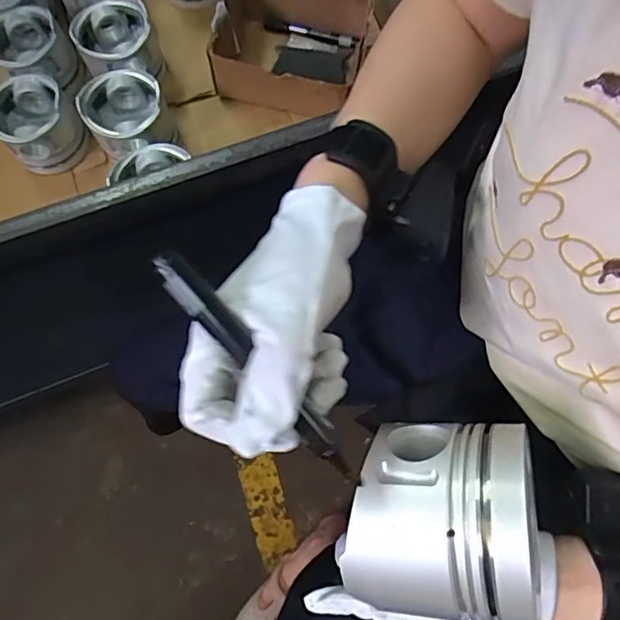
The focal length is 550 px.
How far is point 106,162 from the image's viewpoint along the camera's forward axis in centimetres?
76.7

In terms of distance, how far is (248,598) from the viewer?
959 millimetres

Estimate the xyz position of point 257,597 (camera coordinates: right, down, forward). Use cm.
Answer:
(-9.0, 49.6, 95.2)

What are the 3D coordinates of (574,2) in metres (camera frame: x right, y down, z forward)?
(0.111, -0.129, 0.225)

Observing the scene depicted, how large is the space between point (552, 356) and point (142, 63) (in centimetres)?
66.7

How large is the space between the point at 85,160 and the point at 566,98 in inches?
26.97

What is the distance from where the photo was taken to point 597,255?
0.242 m

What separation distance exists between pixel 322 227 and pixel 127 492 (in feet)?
2.952

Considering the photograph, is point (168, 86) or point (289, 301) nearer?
point (289, 301)

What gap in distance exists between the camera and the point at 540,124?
0.809 ft

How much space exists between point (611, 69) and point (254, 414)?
0.659ft

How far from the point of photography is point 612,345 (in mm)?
252

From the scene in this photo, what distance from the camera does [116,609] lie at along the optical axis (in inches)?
38.76

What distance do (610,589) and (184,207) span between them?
0.418 m

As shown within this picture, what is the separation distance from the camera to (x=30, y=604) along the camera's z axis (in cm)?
99.0

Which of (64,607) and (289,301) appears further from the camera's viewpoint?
(64,607)

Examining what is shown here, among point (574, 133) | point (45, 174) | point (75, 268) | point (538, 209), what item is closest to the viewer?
point (574, 133)

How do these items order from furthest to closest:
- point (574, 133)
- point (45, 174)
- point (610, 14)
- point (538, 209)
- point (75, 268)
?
point (45, 174) → point (75, 268) → point (538, 209) → point (574, 133) → point (610, 14)

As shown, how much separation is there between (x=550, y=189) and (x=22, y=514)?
1.089 metres

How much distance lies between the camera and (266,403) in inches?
9.01

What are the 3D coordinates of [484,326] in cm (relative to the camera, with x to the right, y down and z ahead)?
(11.6, 1.1, 36.0)

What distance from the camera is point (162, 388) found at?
0.582 meters

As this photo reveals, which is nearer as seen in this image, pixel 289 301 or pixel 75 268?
pixel 289 301
